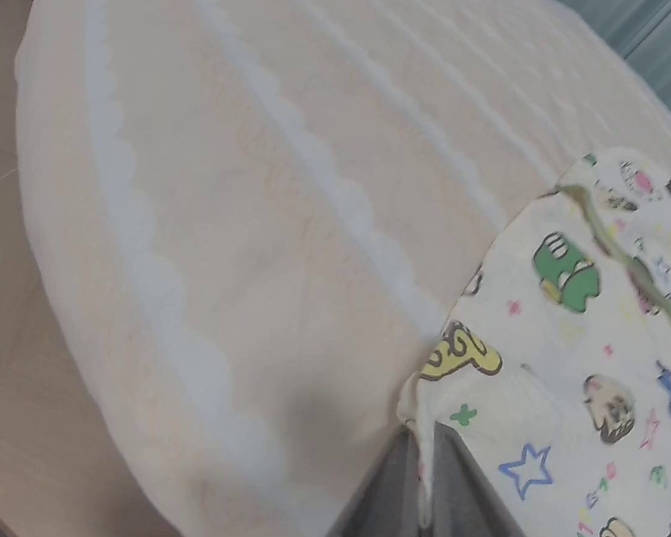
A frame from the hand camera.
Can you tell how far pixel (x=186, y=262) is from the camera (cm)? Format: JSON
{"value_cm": 11.3}
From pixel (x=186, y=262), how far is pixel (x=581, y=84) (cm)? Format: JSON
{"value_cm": 52.4}
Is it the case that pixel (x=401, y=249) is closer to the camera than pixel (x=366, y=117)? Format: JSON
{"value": true}
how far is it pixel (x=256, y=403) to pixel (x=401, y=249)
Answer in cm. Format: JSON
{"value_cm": 8.1}
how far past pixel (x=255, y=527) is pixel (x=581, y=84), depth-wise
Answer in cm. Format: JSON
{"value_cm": 24.2}
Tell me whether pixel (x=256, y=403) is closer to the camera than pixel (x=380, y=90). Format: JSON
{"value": true}
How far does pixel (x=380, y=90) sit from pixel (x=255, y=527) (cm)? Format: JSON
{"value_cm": 21.9}
